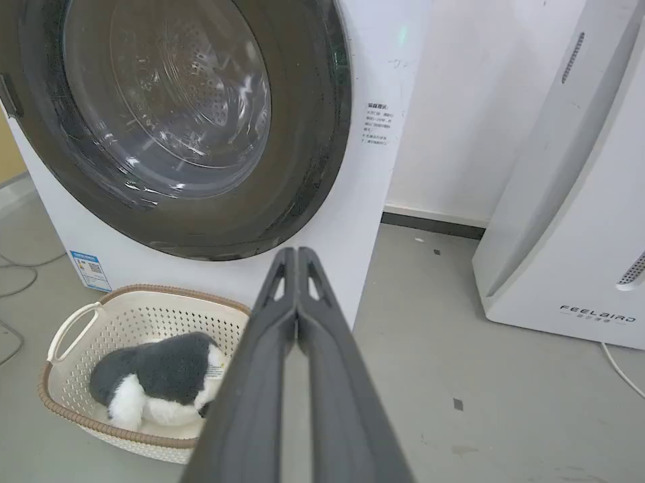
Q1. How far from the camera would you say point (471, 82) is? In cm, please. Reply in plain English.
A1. Point (471, 82) is at a depth of 78.8 cm.

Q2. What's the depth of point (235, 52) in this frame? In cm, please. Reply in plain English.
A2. Point (235, 52) appears at a camera distance of 39.0 cm.

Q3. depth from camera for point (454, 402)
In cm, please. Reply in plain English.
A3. The range from the camera to point (454, 402) is 62.9 cm.

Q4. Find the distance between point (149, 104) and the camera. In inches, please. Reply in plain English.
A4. The camera sees point (149, 104) at a depth of 18.3 in.

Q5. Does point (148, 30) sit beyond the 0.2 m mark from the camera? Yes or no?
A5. Yes.

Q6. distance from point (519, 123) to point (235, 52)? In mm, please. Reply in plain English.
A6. The vector from point (519, 123) to point (235, 52) has a length of 718 mm.

